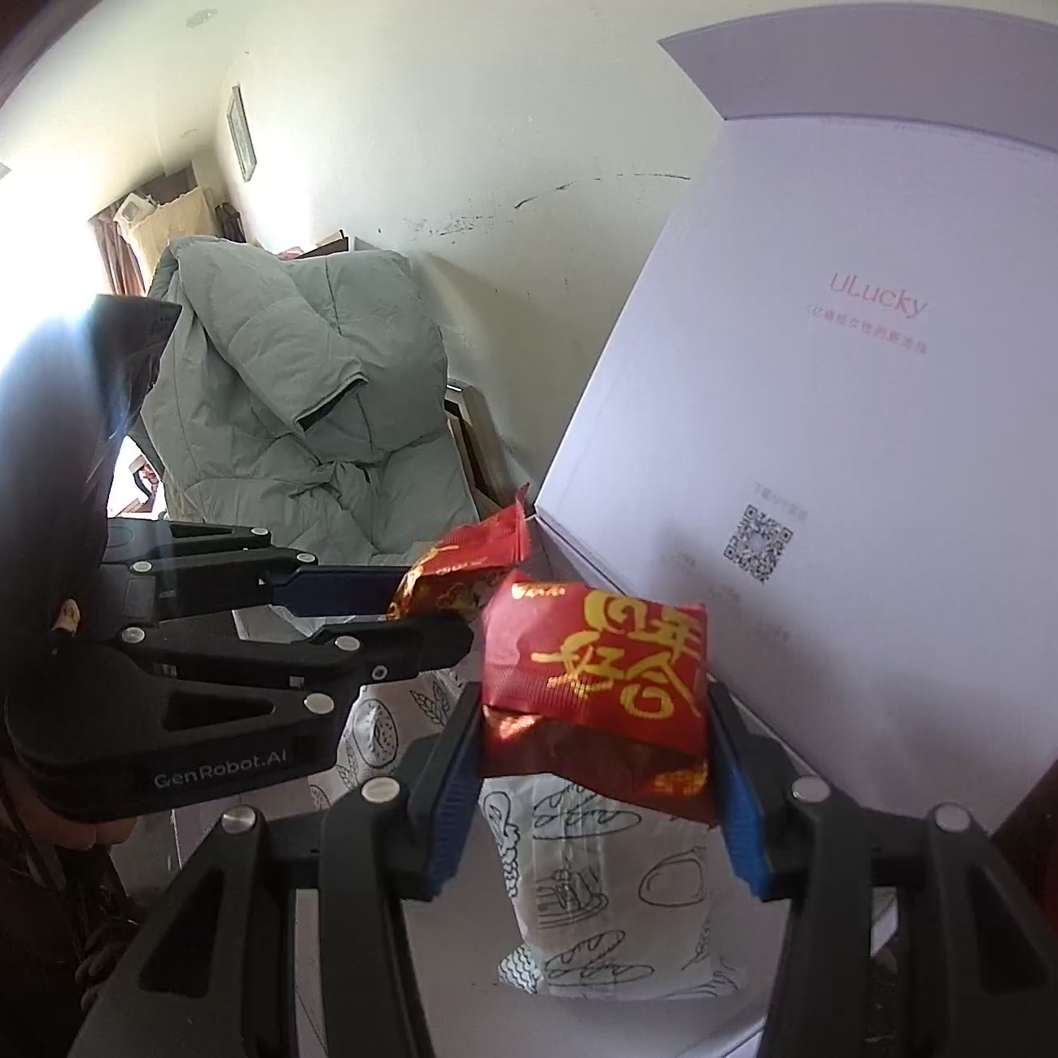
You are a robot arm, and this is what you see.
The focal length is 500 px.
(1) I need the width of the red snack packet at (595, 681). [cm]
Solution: approximately 4.8 cm
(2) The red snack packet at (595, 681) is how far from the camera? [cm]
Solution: approximately 9.4 cm
